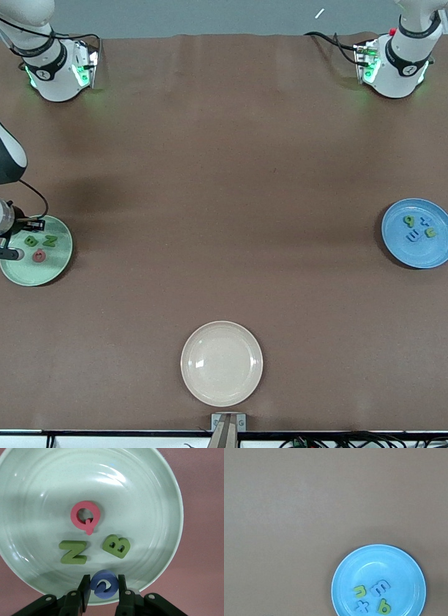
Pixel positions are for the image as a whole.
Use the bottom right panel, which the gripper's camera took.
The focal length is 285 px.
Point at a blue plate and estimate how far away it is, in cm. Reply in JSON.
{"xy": [403, 567], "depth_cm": 61.5}
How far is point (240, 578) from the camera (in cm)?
62.4
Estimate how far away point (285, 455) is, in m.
0.622
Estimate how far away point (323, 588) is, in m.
0.623
